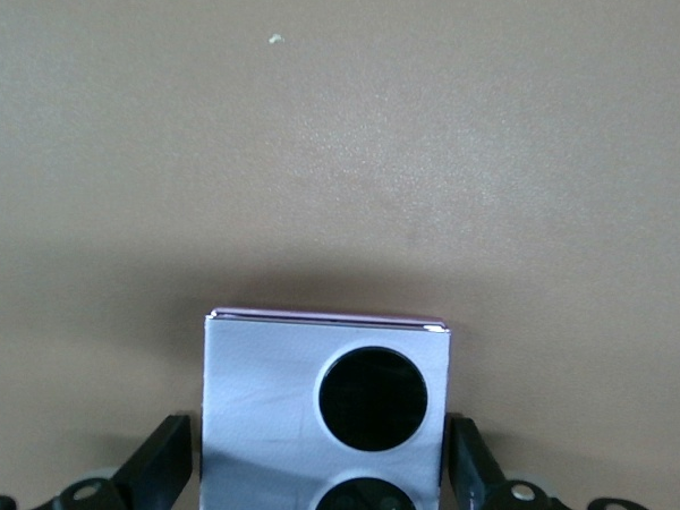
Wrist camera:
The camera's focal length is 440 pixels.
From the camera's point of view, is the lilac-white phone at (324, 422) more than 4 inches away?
Yes.
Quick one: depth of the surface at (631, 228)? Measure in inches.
5.6
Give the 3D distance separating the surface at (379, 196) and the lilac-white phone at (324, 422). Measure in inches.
2.8
